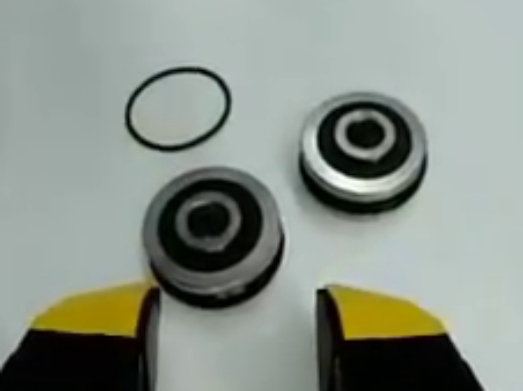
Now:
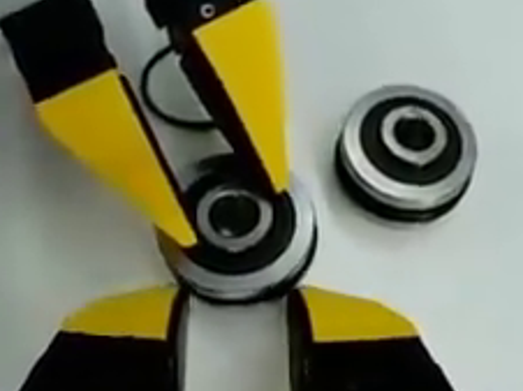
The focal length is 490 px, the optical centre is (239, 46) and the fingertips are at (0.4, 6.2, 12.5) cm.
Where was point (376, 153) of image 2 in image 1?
[332, 155]
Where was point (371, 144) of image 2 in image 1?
[327, 147]
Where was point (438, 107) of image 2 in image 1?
[388, 107]
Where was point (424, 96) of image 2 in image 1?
[375, 99]
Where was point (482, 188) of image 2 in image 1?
[437, 177]
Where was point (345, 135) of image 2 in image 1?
[305, 140]
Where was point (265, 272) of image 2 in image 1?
[238, 269]
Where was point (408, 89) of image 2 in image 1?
[360, 94]
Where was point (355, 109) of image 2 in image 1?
[312, 117]
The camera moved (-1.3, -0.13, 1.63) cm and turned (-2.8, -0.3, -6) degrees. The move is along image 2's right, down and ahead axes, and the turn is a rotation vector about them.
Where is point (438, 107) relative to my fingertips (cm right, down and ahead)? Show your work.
Match in image 1: (388, 107)
Lens distortion: too large to triangulate
Estimated depth ≈ 14.1 cm
Right of the camera ≈ 6.1 cm
Down from the camera ≈ 1.9 cm
From the fingertips = (right, down, depth) - fingertips = (6.1, 1.9, 14.1) - (0.4, 6.2, 12.5) = (5.7, -4.3, 1.6) cm
Between the fingers? no
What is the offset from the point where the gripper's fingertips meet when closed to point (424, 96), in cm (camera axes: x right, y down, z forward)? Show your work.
Match in image 1: (375, 99)
Lens distortion: too large to triangulate
Estimated depth ≈ 14.5 cm
Right of the camera ≈ 5.8 cm
Down from the camera ≈ 1.6 cm
From the fingertips = (right, down, depth) - fingertips = (5.8, 1.6, 14.5) - (0.4, 6.2, 12.5) = (5.4, -4.6, 2.0) cm
Between the fingers? no
